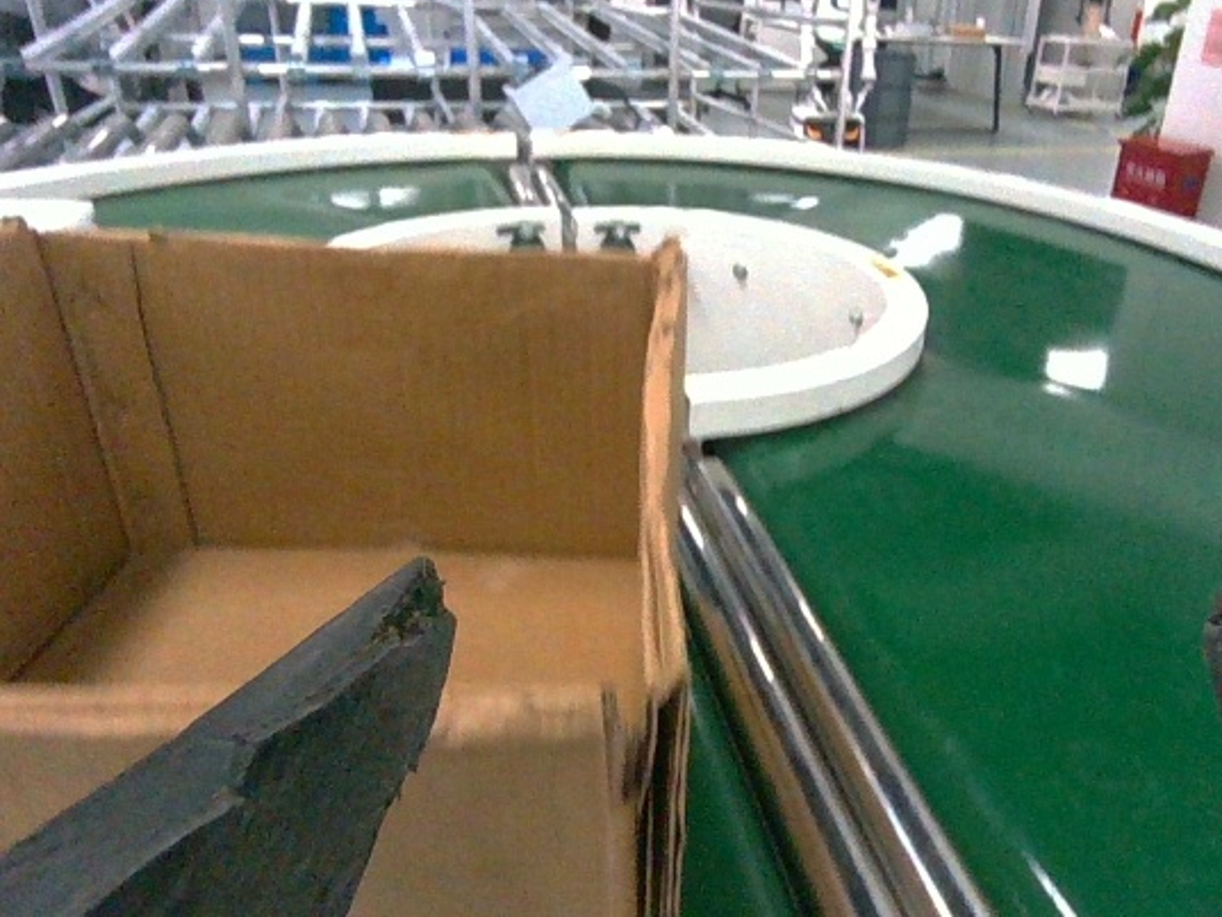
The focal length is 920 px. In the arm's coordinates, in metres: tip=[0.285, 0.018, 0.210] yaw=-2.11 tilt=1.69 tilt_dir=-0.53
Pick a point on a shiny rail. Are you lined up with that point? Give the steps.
Shiny rail: at (779, 663)
Going straight down, the gripper lands: below the image
Error right in the image ≈ 0.018 m
Error up in the image ≈ 0.301 m
Image right, in the arm's axes = (cos(yaw), sin(yaw)) = (cos(-2.11), sin(-2.11)) = (-0.513, -0.858)
Image up, in the arm's axes = (-sin(yaw), cos(yaw)) = (0.858, -0.513)
Move = error right · image right + error up · image up = 0.018 · (-0.513, -0.858) + 0.301 · (0.858, -0.513) = (0.249, -0.170) m
Target = tip + move = (0.285, 0.018) + (0.249, -0.170) = (0.534, -0.152) m
Length of the move = √(0.249² + (-0.170)²) = 0.301 m
Lined up (within 0.02 m)? 0.301 ≥ 0.02, so no
